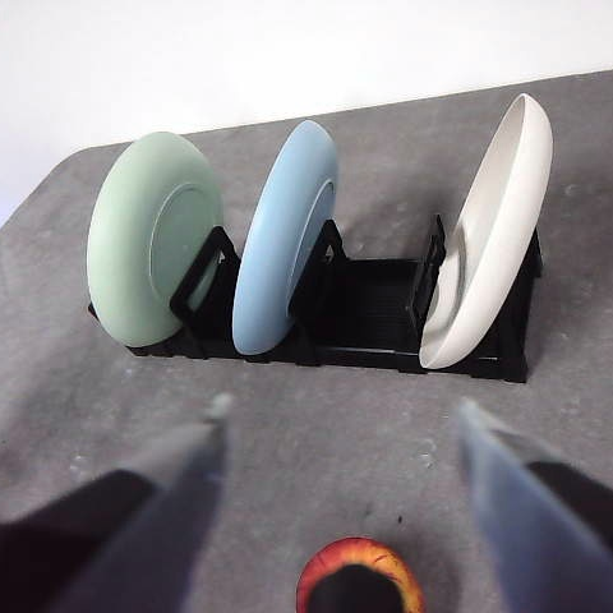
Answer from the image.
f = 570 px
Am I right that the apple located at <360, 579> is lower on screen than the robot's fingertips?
yes

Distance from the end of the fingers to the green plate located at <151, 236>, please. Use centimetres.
39.9 centimeters

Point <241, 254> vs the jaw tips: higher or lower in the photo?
higher

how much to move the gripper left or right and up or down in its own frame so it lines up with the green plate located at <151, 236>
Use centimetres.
16.4 centimeters left, then 5.0 centimeters down

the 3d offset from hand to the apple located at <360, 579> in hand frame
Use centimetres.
0.9 centimeters right, then 18.8 centimeters down, then 13.1 centimeters forward

